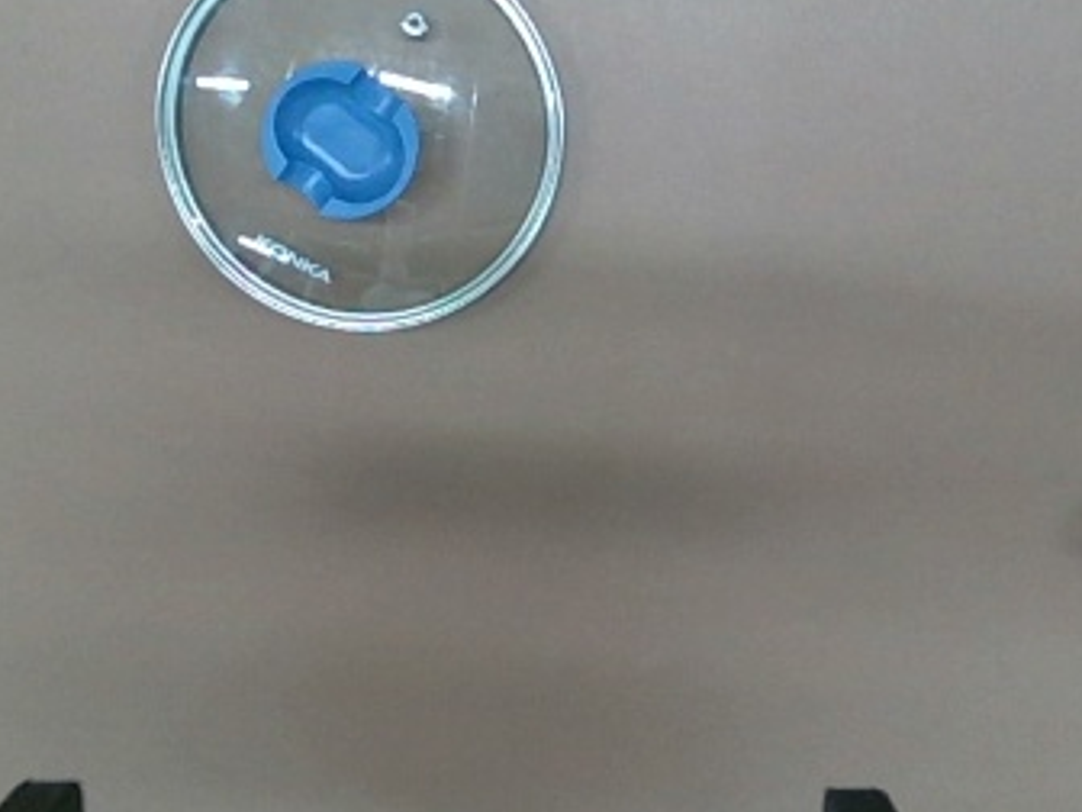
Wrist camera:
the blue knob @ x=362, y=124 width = 2.4 inches
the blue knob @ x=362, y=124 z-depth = 18.9 inches
